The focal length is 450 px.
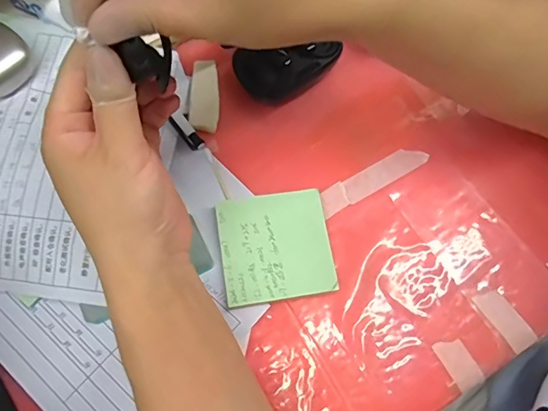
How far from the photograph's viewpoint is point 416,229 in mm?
335

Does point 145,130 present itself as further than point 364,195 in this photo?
No

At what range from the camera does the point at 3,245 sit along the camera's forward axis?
31.1cm

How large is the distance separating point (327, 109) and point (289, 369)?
0.665ft

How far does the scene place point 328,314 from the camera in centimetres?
31.2

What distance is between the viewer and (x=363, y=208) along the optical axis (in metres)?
0.34

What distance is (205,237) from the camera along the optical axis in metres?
0.33

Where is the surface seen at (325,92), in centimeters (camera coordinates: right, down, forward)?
(4.2, -9.1, 36.8)

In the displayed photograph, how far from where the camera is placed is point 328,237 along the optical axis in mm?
324

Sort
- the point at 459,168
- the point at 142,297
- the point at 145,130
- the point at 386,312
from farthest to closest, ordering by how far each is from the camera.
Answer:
the point at 459,168, the point at 386,312, the point at 145,130, the point at 142,297

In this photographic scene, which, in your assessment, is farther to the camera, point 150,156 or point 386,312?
point 386,312

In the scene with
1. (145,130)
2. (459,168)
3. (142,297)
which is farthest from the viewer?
(459,168)

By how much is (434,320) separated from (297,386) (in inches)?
4.09

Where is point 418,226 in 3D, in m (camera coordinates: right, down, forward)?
(0.108, 0.016, 0.336)

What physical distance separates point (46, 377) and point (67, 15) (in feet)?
0.74

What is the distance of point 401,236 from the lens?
0.33 meters

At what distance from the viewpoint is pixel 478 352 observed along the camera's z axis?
1.001 ft

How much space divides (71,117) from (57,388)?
0.591ft

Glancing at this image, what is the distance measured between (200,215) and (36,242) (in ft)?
0.36

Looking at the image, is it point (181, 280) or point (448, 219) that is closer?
point (181, 280)

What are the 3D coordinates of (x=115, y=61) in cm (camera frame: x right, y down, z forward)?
(-7.6, -6.9, 21.8)

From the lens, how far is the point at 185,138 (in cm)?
35.0

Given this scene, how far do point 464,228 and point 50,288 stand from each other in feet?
0.97
